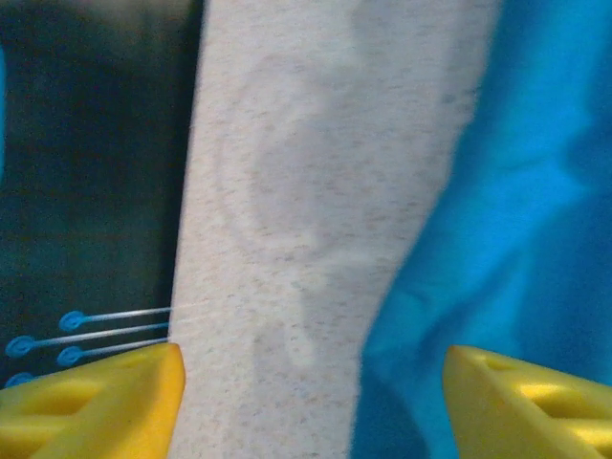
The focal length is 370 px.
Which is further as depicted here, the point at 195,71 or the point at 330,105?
the point at 195,71

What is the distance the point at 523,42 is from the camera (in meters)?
0.14

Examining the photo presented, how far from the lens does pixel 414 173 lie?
6.92 inches

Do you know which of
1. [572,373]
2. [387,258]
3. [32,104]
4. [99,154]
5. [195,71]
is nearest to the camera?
[572,373]

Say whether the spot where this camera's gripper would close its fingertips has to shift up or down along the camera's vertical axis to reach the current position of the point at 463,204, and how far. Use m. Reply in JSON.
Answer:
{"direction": "up", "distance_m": 0.044}

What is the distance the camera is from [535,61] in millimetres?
134

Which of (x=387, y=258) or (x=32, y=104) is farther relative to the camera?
(x=32, y=104)

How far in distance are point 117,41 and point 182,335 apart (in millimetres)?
275

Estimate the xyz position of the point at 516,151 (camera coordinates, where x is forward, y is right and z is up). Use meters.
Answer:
(0.138, 0.079, 0.029)

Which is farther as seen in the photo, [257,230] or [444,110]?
[257,230]

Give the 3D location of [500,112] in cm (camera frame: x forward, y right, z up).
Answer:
(14.2, 7.5, 4.5)

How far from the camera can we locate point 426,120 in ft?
0.56

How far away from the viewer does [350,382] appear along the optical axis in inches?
8.06

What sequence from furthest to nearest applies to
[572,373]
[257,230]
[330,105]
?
1. [257,230]
2. [330,105]
3. [572,373]

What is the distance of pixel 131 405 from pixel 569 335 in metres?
0.14

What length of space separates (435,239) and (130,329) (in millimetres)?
349

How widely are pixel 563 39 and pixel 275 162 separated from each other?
0.558 ft

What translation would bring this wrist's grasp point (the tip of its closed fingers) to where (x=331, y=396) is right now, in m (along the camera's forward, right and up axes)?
(0.122, 0.013, -0.063)

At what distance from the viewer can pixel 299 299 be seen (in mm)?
237

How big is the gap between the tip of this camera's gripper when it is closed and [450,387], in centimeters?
3.4

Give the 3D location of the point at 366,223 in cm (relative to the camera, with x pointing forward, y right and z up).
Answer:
(19.7, 3.2, 0.3)

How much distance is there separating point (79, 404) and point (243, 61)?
0.27 m

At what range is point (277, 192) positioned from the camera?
0.25 metres

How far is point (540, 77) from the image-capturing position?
0.433 ft

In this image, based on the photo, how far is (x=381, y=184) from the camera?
0.19 meters

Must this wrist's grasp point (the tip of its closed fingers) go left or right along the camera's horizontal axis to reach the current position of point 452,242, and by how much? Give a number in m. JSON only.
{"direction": "right", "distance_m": 0.059}

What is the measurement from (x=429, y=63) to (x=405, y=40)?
20 mm
